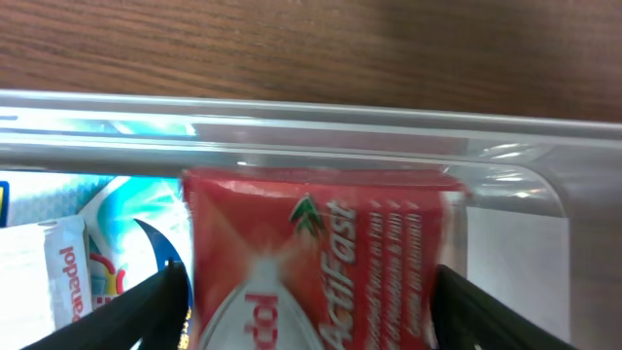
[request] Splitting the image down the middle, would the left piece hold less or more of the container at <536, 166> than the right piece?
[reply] Less.
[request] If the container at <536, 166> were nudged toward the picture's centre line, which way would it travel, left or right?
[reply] Left.
